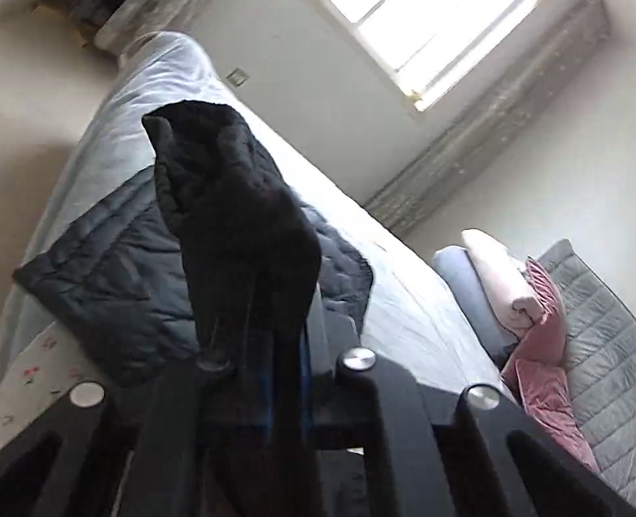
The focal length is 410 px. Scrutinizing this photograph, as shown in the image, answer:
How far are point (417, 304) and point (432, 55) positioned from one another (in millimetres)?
1810

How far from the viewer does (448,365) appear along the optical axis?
103.7cm

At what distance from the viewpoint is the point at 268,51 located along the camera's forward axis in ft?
6.164

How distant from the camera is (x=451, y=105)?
2.407m

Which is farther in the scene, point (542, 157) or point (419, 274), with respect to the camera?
point (542, 157)

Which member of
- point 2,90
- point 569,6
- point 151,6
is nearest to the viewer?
point 2,90

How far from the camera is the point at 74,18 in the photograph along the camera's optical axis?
1.265 m

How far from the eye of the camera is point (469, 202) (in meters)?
2.639

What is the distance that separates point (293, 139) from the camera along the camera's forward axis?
2282 millimetres

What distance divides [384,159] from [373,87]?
515 mm

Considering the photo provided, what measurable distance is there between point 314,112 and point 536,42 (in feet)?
5.467

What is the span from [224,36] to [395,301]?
5.101 ft

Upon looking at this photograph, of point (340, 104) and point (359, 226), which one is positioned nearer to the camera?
point (359, 226)

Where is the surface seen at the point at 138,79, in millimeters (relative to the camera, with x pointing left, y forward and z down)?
(304, 590, -295)

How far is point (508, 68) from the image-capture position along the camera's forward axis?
229.5 centimetres

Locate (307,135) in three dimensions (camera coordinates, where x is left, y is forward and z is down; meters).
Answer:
(0.056, 2.286, -0.714)

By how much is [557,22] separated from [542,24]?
15.7 centimetres

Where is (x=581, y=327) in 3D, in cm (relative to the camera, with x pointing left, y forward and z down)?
(-132.3, 172.6, 41.2)

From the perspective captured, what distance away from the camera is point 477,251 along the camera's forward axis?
1778 mm

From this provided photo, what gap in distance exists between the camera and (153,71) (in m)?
0.646

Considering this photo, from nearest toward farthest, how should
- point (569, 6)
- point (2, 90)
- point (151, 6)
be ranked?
point (2, 90)
point (151, 6)
point (569, 6)

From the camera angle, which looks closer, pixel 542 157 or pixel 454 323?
pixel 454 323

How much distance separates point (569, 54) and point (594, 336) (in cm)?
191.9
